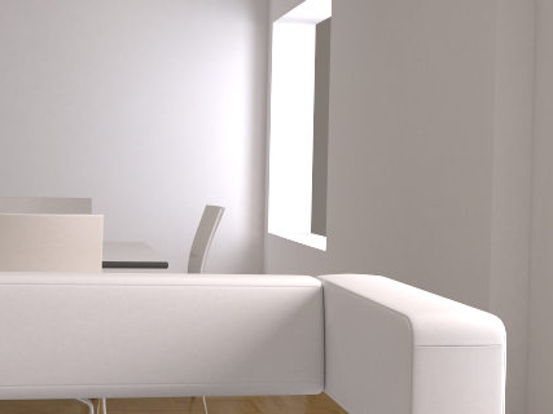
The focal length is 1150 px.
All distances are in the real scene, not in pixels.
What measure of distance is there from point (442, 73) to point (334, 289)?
3.46 meters

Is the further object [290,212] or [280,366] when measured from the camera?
[290,212]

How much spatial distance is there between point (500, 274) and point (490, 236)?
0.59ft

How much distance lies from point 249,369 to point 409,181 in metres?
3.88

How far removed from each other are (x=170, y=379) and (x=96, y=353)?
17 cm

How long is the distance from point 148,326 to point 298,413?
110 inches

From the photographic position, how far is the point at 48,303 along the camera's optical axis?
98.9 inches

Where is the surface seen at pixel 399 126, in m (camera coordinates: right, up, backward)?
(0.70, 0.46, -6.54)

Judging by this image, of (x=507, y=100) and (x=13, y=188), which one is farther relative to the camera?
(x=13, y=188)

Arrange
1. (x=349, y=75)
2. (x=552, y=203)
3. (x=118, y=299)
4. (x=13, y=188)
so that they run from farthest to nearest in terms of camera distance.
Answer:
(x=13, y=188)
(x=349, y=75)
(x=552, y=203)
(x=118, y=299)

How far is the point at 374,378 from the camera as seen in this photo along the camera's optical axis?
2208 mm

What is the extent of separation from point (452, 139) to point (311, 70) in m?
5.06

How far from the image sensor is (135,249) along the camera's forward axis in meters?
5.29

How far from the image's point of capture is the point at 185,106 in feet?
34.9

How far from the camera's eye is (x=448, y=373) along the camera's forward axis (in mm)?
2016

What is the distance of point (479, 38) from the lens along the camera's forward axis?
5.31 metres

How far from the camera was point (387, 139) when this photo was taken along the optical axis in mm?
6772

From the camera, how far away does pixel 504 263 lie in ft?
16.9

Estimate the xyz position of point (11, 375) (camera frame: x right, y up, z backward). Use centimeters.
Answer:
(-57, -36, -248)

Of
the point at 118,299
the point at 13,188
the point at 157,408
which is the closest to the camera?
the point at 118,299

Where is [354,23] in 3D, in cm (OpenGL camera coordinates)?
(52, 122, -759)

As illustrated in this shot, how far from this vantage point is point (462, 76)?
18.1ft

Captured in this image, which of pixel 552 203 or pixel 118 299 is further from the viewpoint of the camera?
pixel 552 203
